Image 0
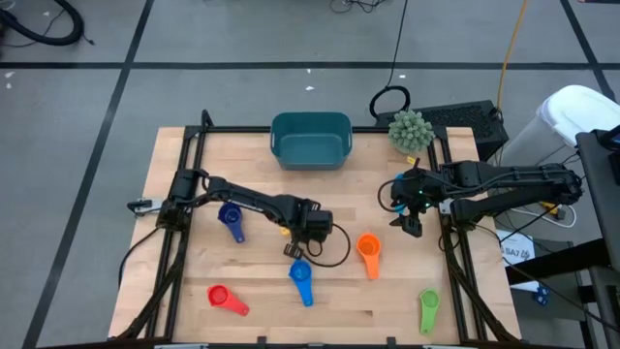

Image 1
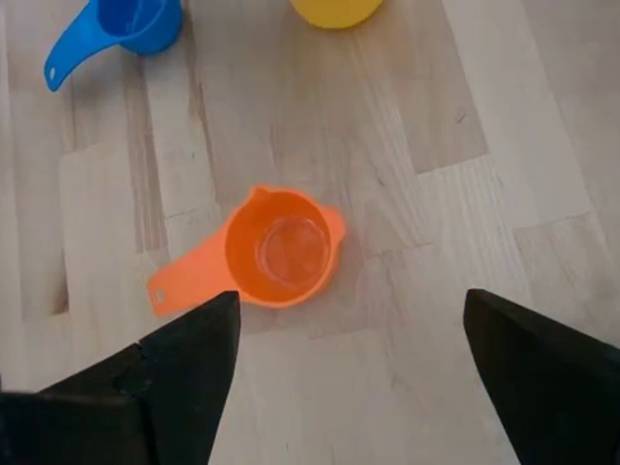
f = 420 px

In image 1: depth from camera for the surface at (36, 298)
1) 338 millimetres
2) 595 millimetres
1
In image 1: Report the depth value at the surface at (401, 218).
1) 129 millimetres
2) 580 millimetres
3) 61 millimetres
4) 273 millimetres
4
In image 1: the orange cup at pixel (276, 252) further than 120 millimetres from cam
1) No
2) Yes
2
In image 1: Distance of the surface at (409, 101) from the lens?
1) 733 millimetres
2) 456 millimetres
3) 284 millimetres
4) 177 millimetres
3
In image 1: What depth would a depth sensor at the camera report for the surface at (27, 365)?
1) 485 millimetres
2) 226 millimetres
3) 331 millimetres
3
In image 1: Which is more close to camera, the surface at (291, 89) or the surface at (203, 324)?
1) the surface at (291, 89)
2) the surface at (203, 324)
2
